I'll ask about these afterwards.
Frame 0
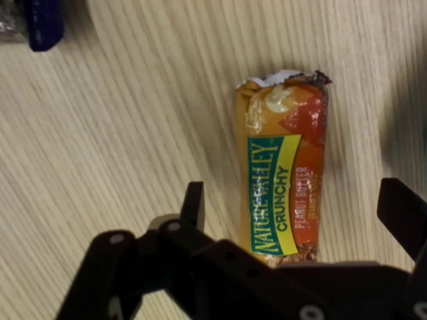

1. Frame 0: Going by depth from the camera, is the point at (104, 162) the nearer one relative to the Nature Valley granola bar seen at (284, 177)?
No
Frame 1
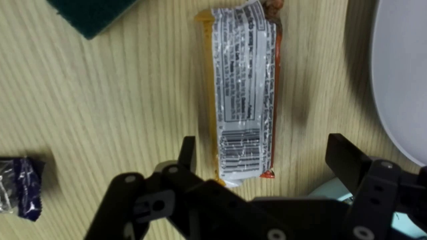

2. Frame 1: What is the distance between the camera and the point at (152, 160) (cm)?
Approx. 18.1 centimeters
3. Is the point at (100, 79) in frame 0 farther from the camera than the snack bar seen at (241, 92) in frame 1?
Yes
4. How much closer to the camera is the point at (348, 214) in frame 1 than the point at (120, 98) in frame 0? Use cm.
8.9 centimeters
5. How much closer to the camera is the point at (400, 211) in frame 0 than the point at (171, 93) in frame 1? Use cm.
2.7 centimeters
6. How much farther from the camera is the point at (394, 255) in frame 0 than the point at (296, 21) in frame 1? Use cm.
5.5 centimeters
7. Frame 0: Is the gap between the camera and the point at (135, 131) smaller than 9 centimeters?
No
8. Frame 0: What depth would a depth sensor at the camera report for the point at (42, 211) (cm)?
Approx. 18.9 centimeters
